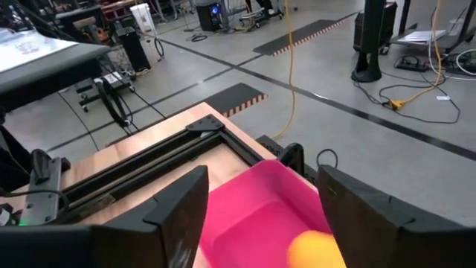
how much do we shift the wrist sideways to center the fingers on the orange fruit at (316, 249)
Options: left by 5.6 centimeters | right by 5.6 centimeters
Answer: right by 5.6 centimeters
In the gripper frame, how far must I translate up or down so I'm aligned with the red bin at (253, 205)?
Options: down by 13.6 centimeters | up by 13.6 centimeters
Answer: down by 13.6 centimeters
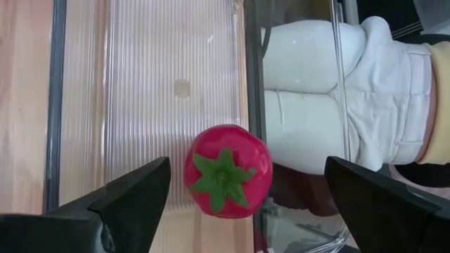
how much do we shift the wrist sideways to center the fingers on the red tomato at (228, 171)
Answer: left by 1.0 centimeters
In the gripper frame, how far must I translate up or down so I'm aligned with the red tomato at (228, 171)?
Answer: down by 1.7 centimeters
